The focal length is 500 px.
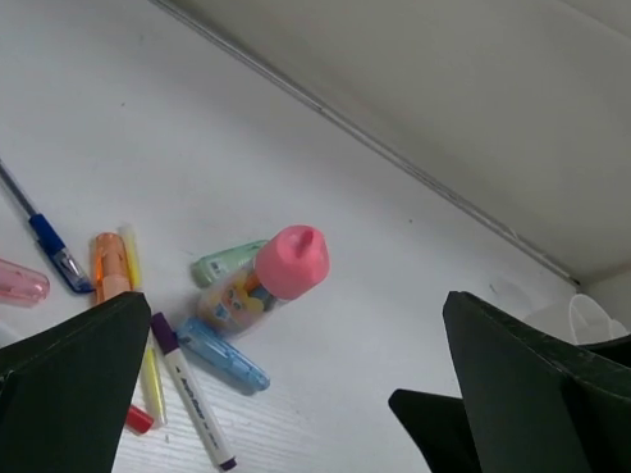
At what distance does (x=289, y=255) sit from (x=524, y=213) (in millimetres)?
623

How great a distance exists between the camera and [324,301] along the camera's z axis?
485 millimetres

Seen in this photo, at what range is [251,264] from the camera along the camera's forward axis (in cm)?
33.6

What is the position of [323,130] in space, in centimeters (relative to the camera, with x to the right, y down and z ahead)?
(0.9, -13.1, 62.3)

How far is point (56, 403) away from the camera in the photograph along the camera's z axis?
98 millimetres

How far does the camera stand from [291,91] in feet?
2.031

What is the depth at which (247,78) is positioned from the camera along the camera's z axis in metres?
0.574

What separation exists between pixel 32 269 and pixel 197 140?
20.3 centimetres

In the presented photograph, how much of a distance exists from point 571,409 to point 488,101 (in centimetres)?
63.8

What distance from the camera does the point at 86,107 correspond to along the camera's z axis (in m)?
0.417

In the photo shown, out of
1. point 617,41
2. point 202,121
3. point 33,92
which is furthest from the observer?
point 617,41

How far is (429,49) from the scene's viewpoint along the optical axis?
1.984ft

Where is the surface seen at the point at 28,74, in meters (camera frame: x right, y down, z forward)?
(-0.229, -0.128, 0.398)

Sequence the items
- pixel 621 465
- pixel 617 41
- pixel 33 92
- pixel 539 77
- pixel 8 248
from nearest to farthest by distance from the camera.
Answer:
pixel 621 465 → pixel 8 248 → pixel 33 92 → pixel 617 41 → pixel 539 77

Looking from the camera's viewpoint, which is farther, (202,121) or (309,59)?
(309,59)

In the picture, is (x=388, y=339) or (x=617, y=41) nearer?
(x=388, y=339)

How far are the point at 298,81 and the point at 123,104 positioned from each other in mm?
276

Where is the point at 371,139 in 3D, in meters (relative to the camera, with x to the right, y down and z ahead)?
(0.078, -0.134, 0.695)

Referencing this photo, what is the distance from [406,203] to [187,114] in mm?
311

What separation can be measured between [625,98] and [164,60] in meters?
0.556

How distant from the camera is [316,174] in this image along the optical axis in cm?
57.2

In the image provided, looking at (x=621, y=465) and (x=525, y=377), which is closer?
(x=621, y=465)

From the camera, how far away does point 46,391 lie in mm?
94
